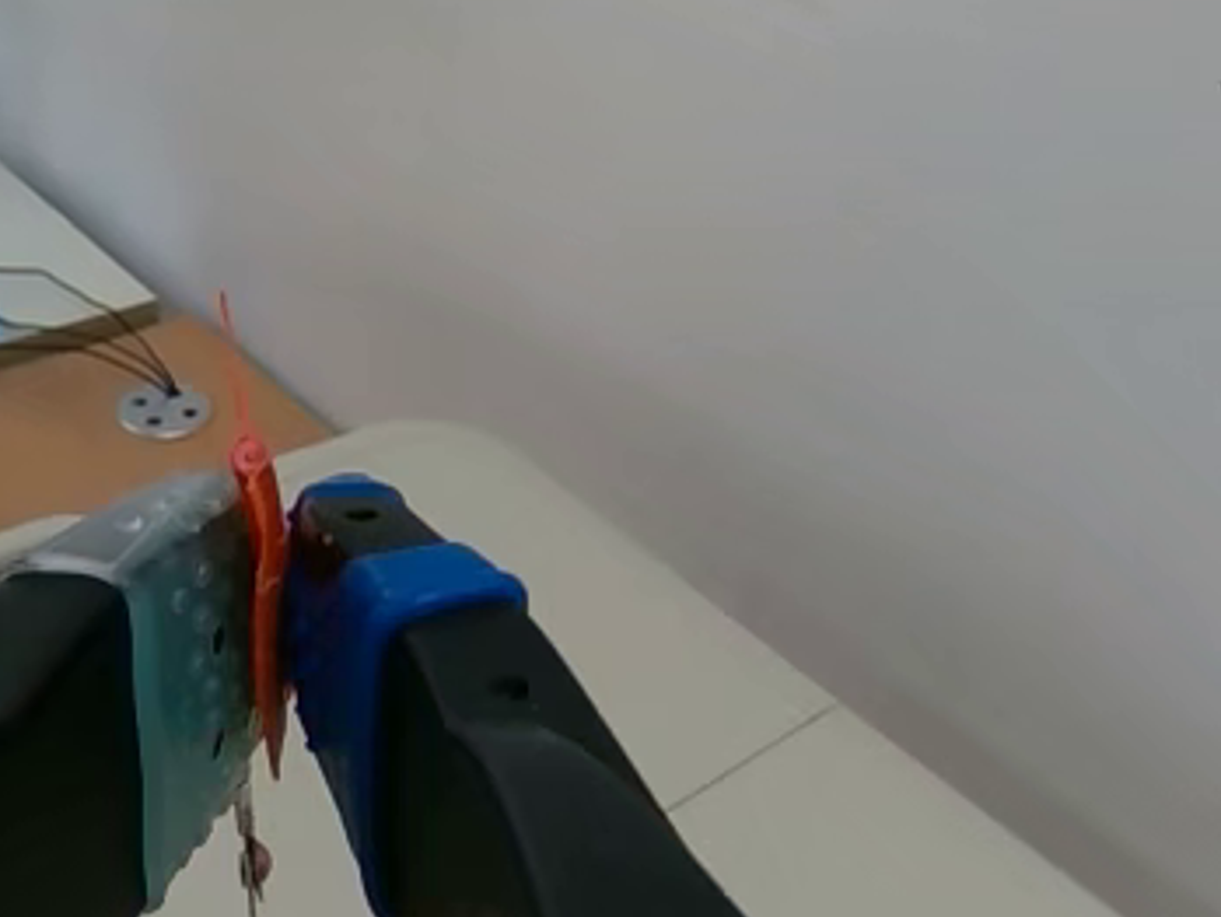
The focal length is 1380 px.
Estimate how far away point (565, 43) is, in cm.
76.5
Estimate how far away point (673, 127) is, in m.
0.725
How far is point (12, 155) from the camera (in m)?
1.419
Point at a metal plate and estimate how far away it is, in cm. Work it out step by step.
Location: (152, 414)
Endpoints: (120, 413), (211, 413)
Size in the image = 211 - 120 = 91 px
Real size ~ 7.1 cm
Distance = focal length * real size / size in the image = 1380 * 7.1 / 91 = 107.7 cm
